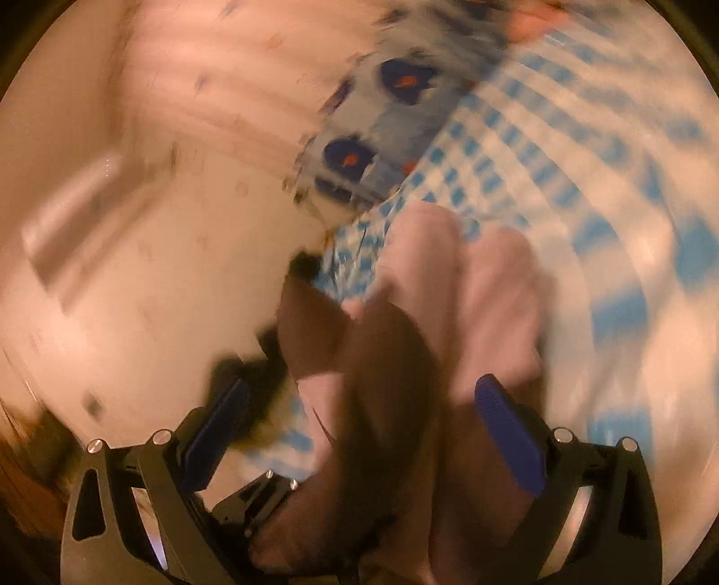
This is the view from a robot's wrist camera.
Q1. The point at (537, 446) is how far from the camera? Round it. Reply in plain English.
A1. Around 6 cm.

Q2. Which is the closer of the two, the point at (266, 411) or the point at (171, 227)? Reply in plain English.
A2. Should be the point at (266, 411).

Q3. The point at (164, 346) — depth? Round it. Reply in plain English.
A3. Its depth is about 102 cm.

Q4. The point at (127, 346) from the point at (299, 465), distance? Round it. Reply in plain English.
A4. Just about 95 cm.

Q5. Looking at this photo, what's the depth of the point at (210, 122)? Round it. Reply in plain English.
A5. 104 cm, roughly.

